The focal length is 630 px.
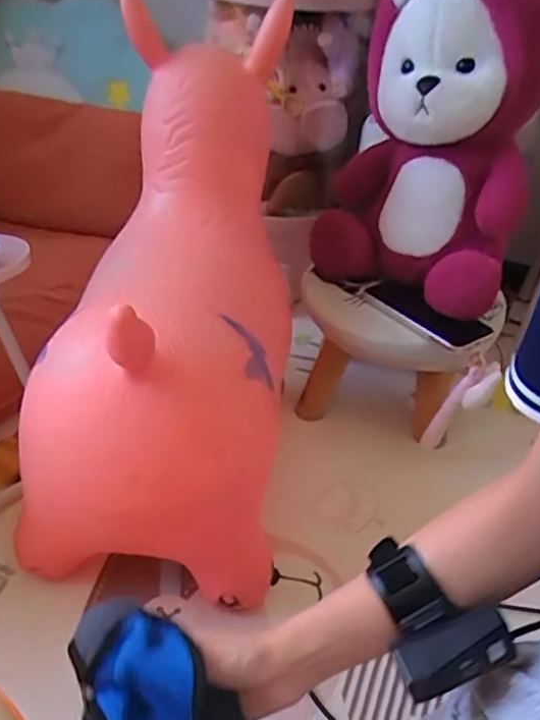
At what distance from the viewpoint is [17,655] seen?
563 millimetres

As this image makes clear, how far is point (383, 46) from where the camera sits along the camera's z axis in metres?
0.768

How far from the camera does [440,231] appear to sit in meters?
0.811

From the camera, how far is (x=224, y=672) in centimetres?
37.1

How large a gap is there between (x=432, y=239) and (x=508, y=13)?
23.6 cm

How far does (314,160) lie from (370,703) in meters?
0.797

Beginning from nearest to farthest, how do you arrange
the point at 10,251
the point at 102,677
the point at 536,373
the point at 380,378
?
1. the point at 536,373
2. the point at 102,677
3. the point at 10,251
4. the point at 380,378

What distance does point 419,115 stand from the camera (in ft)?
2.424

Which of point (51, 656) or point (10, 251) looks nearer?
point (51, 656)

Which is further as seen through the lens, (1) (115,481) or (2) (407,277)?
(2) (407,277)

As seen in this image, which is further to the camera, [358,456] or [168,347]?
[358,456]

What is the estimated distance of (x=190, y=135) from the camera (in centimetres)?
70.3

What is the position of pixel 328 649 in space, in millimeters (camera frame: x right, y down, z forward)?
(38, 185, 382)

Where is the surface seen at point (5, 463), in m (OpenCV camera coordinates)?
(-0.318, 0.125, 0.732)

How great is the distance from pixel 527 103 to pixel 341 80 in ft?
1.068

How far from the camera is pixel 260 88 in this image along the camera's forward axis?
0.771 meters

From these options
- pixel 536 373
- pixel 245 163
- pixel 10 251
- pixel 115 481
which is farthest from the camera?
pixel 245 163

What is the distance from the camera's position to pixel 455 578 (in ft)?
1.248

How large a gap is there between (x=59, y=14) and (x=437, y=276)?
0.786 m

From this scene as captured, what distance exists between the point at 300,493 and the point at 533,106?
20.03 inches

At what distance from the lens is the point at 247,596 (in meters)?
0.604

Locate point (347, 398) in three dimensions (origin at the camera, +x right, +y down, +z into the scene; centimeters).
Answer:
(11.2, 5.9, 91.5)

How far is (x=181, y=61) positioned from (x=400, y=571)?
1.887 ft
